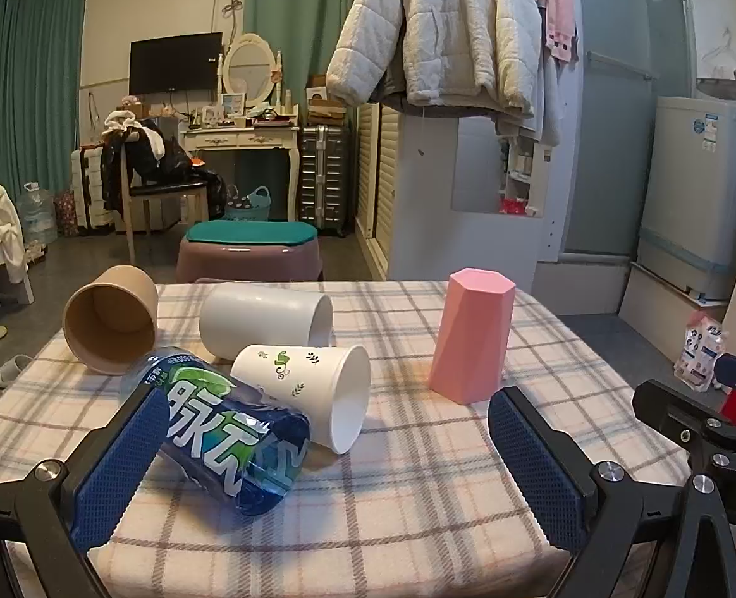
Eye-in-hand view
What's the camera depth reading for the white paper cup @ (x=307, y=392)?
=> 22.7 centimetres
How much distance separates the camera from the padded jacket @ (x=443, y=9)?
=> 91.2 centimetres
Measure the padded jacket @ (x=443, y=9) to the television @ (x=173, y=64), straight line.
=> 224.3 centimetres
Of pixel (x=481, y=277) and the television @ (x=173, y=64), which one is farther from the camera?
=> The television @ (x=173, y=64)
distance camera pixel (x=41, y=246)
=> 182.2 centimetres
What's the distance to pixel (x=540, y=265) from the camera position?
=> 153.5 centimetres
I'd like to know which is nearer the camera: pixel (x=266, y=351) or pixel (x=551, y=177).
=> Pixel (x=266, y=351)
